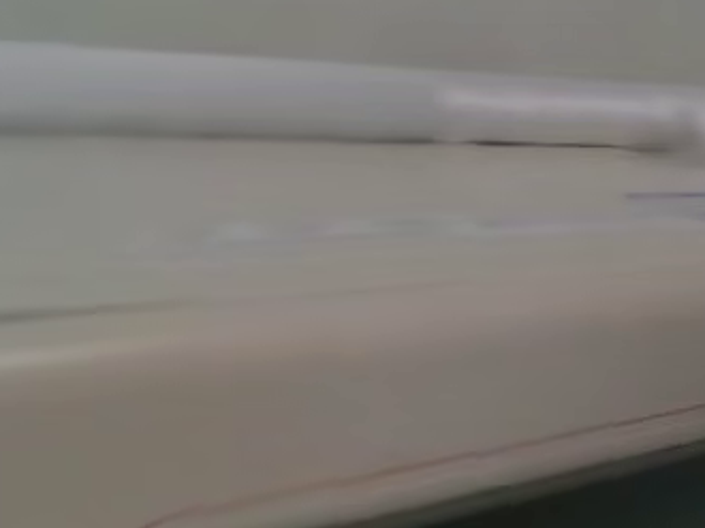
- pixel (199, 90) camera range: 46.1 centimetres
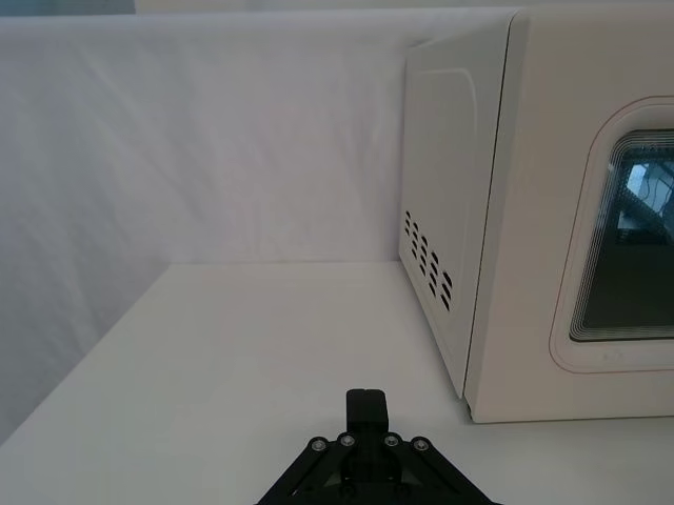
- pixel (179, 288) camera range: 47.7 centimetres
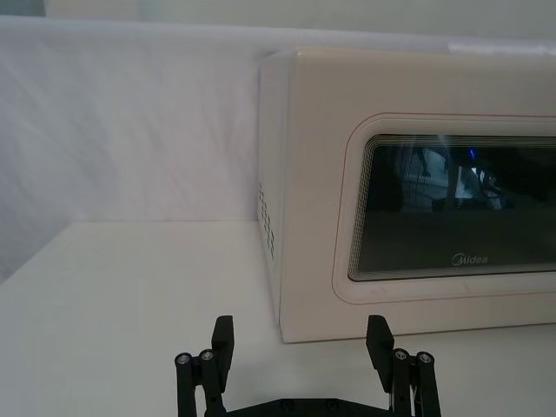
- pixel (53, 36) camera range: 43.9 centimetres
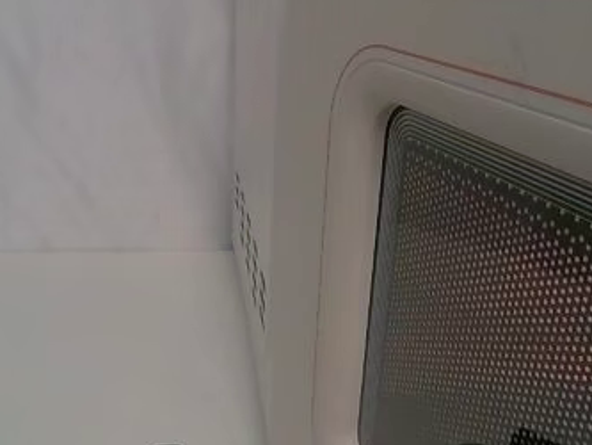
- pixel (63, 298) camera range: 48.6 centimetres
